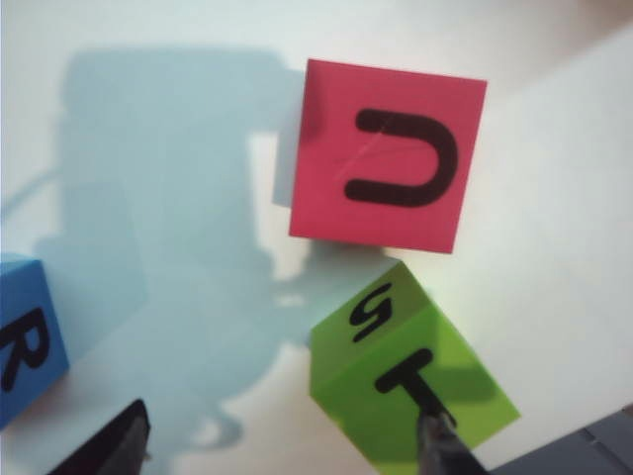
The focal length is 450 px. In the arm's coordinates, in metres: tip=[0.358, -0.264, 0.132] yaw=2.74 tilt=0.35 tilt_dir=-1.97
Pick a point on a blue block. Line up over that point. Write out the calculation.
Blue block: at (34, 358)
Where the gripper would land: (303, 292)
Error right in the picture: about -0.102 m
Error up in the picture: about -0.023 m
Picture right, in the arm's axes = (cos(yaw), sin(yaw)) = (cos(2.74), sin(2.74)) = (-0.920, 0.391)
Picture up, in the arm's axes = (-sin(yaw), cos(yaw)) = (-0.391, -0.920)
Move = error right * picture right + error up * picture up = -0.102 * (-0.920, 0.391) + (-0.023) * (-0.391, -0.920) = (0.103, -0.019) m
New position = tip + move = (0.358, -0.264) + (0.103, -0.019) = (0.461, -0.283) m
Length of the move = sqrt(0.103^2 + (-0.019)^2) = 0.105 m
Already lined up (within 0.02 m)? 0.105 >= 0.02, so no
